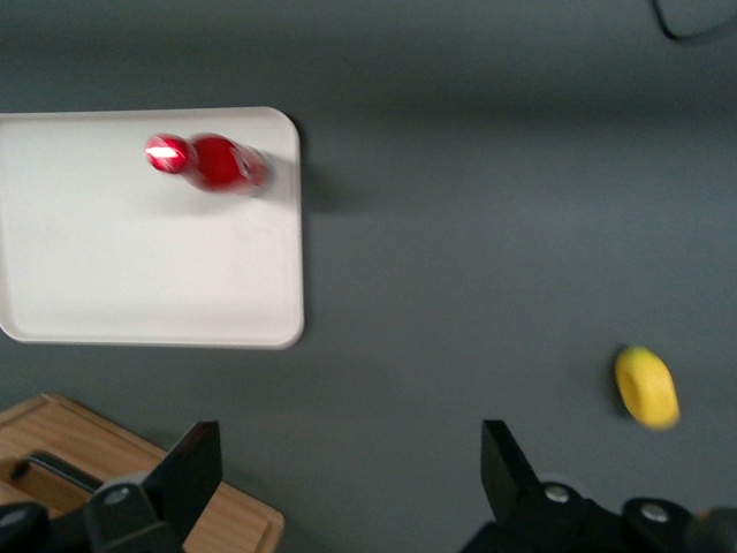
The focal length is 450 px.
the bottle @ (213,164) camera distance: 37.8 centimetres.
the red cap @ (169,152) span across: 3.6 centimetres.
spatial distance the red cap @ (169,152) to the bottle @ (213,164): 4.0 centimetres.
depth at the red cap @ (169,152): 34.5 centimetres.
